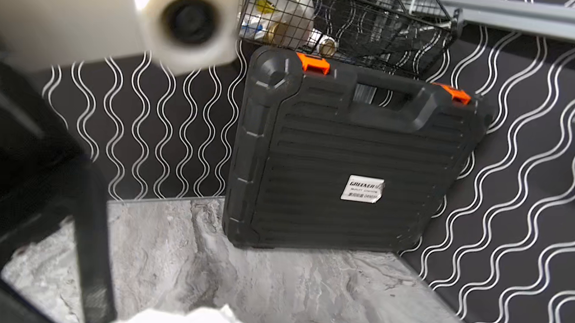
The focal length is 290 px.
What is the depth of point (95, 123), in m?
0.477
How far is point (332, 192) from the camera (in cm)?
44.0
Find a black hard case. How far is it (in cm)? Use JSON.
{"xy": [312, 138], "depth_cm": 38.4}
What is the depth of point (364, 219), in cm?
48.6
